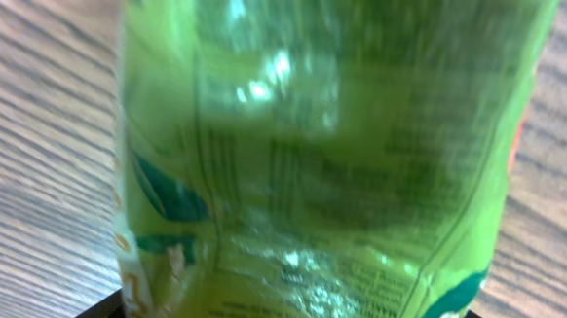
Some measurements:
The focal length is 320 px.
My fingers reach the green packet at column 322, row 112 once I move 1.2 cm right, 5.2 cm up and 0.8 cm forward.
